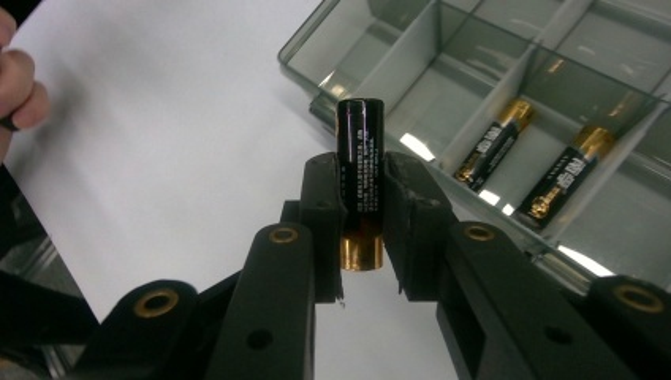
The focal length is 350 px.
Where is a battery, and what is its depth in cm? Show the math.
Location: (543, 201)
Edge pixels: (553, 166), (577, 186)
Span in pixels = sqrt((577 - 553)^2 + (186 - 166)^2) = 31 px
Actual span ≈ 1.3 cm
Depth = focal length * actual span / span in pixels = 350 * 1.3 / 31 = 14.7 cm
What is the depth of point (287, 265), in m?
0.064
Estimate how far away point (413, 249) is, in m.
0.079
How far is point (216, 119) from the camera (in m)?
0.226
